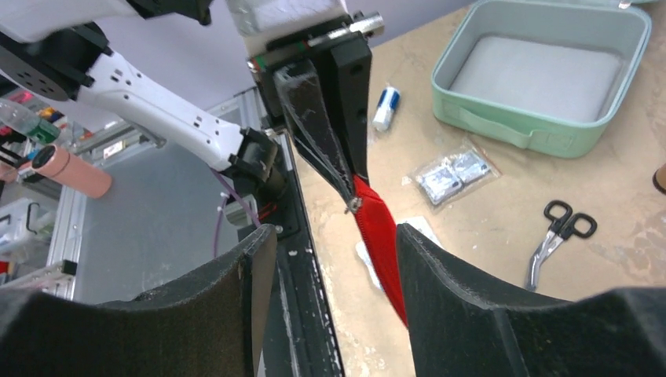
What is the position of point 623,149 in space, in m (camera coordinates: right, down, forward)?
(0.407, -0.064, 0.482)

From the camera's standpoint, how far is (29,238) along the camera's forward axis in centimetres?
112.3

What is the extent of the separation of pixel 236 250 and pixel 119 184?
2.712 feet

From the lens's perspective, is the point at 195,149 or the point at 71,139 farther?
the point at 71,139

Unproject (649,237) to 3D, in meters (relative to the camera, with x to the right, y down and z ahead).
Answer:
(0.393, 0.055, 0.426)

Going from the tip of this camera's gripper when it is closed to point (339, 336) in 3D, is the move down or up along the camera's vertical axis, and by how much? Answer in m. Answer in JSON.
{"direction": "down", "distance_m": 0.190}

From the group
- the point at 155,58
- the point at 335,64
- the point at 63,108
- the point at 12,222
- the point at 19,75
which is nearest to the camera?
the point at 335,64

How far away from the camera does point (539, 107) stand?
547 millimetres

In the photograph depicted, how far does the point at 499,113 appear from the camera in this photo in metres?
0.486

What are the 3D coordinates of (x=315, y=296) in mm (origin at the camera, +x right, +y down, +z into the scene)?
(-37, 158, 525)

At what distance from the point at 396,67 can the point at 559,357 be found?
2.316 ft

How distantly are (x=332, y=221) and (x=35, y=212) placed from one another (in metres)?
1.197

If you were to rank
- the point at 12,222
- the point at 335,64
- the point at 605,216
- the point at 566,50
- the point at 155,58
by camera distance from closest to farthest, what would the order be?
the point at 335,64 → the point at 605,216 → the point at 566,50 → the point at 155,58 → the point at 12,222

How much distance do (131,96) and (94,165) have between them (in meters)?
0.563

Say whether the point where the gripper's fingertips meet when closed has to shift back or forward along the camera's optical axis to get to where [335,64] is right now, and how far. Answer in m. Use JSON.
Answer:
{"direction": "forward", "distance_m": 0.032}

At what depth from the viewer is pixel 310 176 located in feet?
2.080

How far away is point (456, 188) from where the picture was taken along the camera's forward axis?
0.523m

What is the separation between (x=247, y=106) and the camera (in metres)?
0.768

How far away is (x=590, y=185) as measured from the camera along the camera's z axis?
1.556 ft

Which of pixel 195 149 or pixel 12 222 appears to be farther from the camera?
pixel 12 222

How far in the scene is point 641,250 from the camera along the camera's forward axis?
423 mm

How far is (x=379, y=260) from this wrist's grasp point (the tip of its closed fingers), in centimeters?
8.1

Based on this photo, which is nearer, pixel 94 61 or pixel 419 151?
pixel 94 61

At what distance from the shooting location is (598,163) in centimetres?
48.4

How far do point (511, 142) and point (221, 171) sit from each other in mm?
443

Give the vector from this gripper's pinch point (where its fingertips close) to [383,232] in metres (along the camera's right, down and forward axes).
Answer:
(0.030, 0.009, 0.066)

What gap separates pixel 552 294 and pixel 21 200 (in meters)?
1.621
